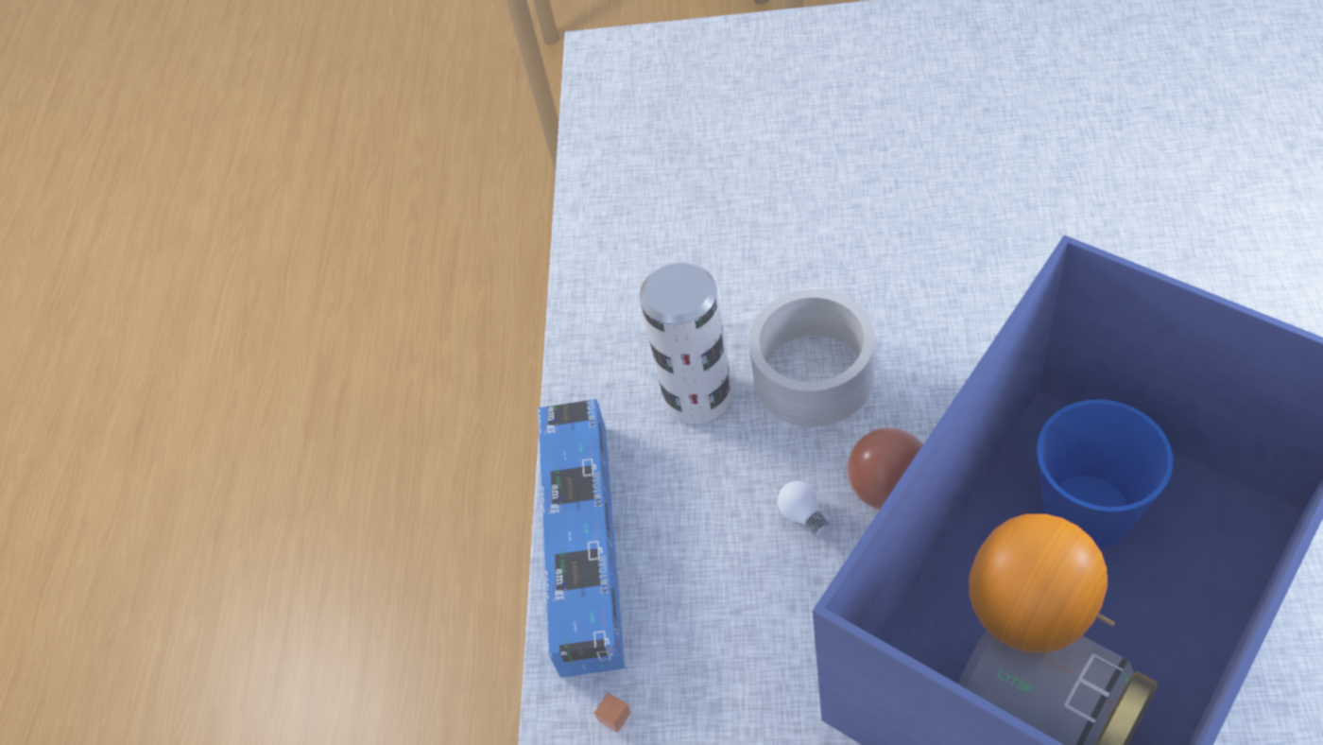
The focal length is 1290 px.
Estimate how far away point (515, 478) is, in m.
1.790
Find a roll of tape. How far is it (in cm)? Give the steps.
Position in the image: (813, 321)
Opposite edges: (811, 289), (811, 425)
Apparent span = 425 - 289 = 136 px
True span: about 10.2 cm
Depth = focal length * true span / apparent span = 1290 * 10.2 / 136 = 96.7 cm
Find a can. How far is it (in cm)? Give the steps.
Position in the image: (687, 341)
Opposite edges: (652, 351), (723, 334)
Apparent span = sqrt((723 - 652)^2 + (351 - 334)^2) = 73 px
True span: about 5.0 cm
Depth = focal length * true span / apparent span = 1290 * 5.0 / 73 = 88.4 cm
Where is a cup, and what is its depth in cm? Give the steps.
Position in the image: (1102, 467)
Opposite edges: (1042, 430), (1152, 501)
Apparent span = sqrt((1152 - 1042)^2 + (501 - 430)^2) = 131 px
True span: about 8.5 cm
Depth = focal length * true span / apparent span = 1290 * 8.5 / 131 = 83.7 cm
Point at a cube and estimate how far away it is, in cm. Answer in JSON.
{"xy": [612, 712], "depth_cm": 83.3}
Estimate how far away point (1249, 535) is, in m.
0.858
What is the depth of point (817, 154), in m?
1.108
